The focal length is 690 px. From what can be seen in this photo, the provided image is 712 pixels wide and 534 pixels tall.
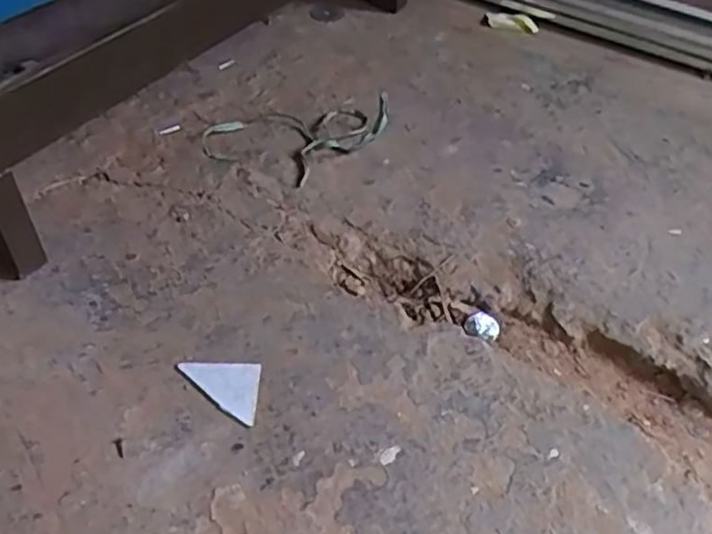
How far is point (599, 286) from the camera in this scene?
3.160 ft

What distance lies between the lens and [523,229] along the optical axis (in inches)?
41.58

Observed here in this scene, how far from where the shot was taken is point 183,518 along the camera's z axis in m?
0.73

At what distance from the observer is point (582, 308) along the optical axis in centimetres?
94.4

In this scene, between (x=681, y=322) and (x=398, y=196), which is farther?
(x=398, y=196)

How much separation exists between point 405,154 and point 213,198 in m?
0.33

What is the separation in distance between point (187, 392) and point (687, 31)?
1301 mm

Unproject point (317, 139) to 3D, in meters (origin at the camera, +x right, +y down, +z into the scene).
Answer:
(-0.066, -0.218, 1.204)

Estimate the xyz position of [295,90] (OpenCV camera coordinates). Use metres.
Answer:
(-0.113, -0.332, 1.322)

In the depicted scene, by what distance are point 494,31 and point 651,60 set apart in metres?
0.34

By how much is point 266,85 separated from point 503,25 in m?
0.58

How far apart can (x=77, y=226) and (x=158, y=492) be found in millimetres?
472

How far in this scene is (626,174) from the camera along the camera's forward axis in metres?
1.17

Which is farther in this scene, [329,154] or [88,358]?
[329,154]

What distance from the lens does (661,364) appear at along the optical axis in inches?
35.02

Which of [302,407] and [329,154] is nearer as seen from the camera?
[302,407]

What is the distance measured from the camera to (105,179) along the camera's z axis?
1.12m

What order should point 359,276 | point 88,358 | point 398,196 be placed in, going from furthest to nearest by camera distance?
point 398,196 > point 359,276 > point 88,358

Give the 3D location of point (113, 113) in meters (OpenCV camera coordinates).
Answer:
(-0.442, -0.279, 1.279)

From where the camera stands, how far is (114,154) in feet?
3.93

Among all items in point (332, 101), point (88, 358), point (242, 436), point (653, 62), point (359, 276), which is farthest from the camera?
point (653, 62)

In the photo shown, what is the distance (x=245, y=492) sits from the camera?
754mm

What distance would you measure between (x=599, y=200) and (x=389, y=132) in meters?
0.37
